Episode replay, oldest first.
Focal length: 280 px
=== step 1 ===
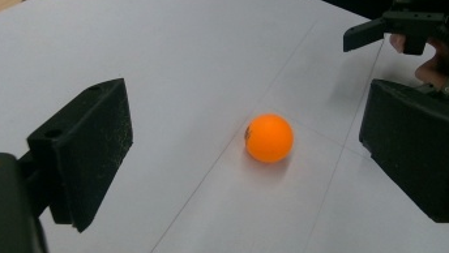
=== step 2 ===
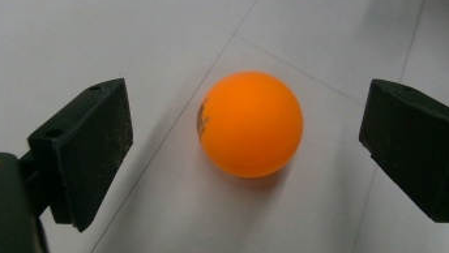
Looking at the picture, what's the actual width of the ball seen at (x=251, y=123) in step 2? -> 0.037 m.
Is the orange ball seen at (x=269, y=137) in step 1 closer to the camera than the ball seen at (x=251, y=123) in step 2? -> No.
